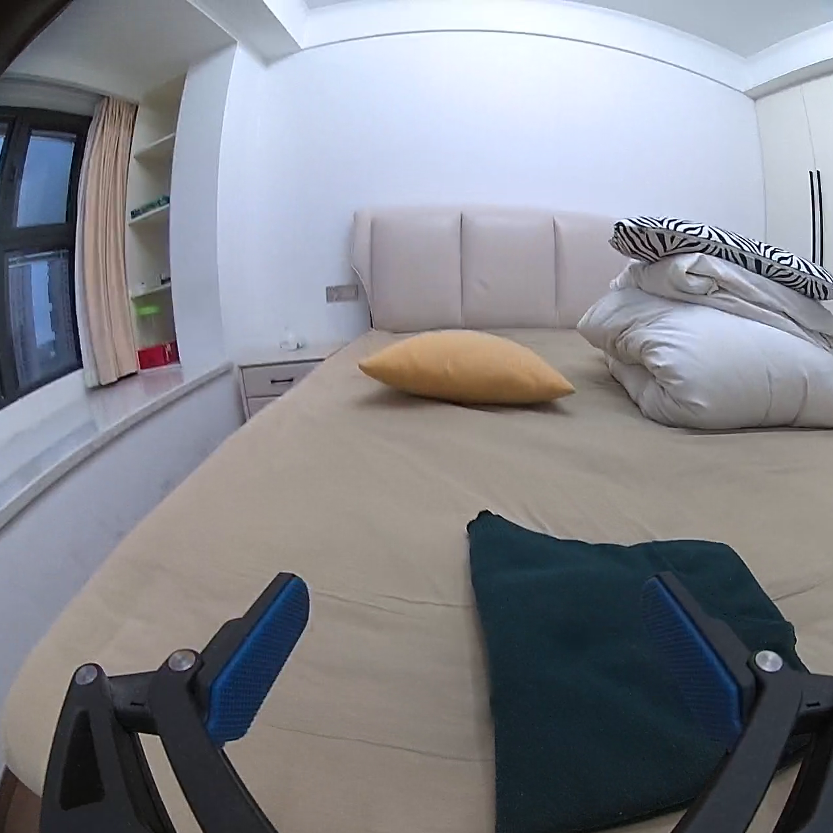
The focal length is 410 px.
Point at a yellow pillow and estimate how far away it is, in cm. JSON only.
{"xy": [465, 366], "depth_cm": 77.1}
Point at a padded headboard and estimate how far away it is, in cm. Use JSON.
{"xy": [472, 270], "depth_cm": 170.4}
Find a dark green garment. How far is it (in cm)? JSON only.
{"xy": [592, 666], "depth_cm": 23.5}
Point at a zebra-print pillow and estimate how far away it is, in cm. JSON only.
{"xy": [723, 254], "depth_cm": 63.3}
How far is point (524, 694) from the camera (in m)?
0.218
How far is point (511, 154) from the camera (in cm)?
158.3
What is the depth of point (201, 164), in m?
1.275
